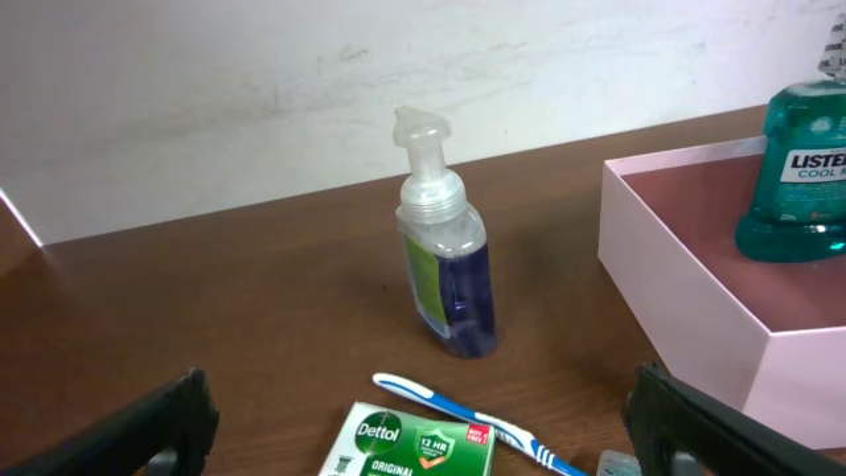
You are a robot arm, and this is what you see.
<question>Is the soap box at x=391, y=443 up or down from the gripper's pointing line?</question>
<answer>Down</answer>
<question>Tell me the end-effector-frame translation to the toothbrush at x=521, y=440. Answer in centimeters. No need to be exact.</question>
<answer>Right: 6 centimeters, down: 14 centimeters and forward: 10 centimeters</answer>
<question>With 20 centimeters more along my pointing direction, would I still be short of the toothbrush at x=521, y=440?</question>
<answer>No</answer>
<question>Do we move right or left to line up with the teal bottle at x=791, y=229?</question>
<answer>Right</answer>
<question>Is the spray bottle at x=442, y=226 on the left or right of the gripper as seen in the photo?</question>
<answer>Right</answer>
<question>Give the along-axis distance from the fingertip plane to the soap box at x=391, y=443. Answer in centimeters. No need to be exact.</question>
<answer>Approx. 9 centimeters</answer>
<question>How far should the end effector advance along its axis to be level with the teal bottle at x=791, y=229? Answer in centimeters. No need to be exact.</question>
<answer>Approx. 22 centimeters</answer>
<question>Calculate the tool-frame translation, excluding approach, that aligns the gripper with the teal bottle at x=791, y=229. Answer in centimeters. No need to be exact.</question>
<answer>Right: 28 centimeters and down: 6 centimeters</answer>
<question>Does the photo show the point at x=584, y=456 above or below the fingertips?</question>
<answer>Below</answer>
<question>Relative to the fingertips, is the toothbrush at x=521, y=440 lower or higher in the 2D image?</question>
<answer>Lower</answer>
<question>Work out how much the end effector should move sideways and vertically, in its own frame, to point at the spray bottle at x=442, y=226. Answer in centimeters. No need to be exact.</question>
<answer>Right: 1 centimeter and down: 4 centimeters</answer>
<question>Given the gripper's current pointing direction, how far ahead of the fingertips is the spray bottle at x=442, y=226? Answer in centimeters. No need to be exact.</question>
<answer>Approx. 17 centimeters</answer>
